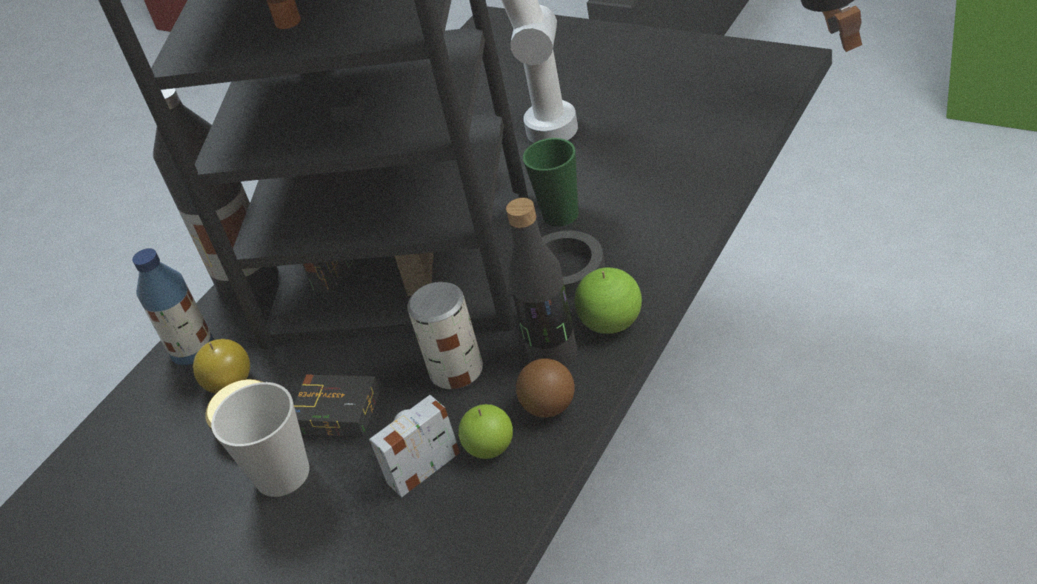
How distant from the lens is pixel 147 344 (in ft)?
8.642

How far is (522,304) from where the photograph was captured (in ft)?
4.360

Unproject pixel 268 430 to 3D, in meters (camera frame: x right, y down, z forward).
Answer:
(-0.289, 0.159, 1.351)

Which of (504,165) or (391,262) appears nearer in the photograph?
(391,262)

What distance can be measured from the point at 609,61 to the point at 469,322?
26.63 inches

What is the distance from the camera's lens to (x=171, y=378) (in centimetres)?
150.6

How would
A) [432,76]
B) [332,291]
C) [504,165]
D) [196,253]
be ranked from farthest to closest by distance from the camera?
[196,253] > [504,165] > [332,291] > [432,76]

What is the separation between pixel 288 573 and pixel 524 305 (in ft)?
1.275

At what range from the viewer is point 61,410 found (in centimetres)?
252.4

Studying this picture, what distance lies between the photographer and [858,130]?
108.05 inches

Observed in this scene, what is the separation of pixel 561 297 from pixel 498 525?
0.872 feet

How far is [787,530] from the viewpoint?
1990 millimetres

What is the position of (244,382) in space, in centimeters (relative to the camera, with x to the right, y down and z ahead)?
(-33.4, 11.0, 142.6)

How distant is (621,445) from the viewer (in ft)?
7.175

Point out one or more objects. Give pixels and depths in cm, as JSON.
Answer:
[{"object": "bottle", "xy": [170, 307], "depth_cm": 145.5}, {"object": "box", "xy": [415, 445], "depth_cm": 127.3}]

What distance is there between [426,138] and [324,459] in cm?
38.9

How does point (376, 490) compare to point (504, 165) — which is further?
point (504, 165)

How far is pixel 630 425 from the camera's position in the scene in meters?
2.218
